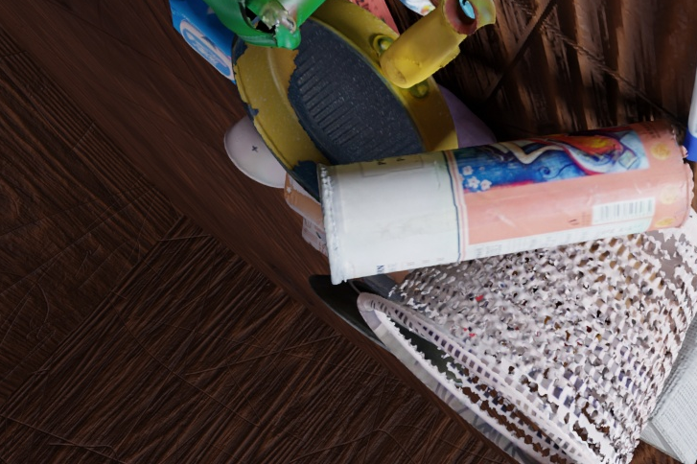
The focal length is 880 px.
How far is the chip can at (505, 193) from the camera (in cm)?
52.8
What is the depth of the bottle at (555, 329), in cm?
96.8
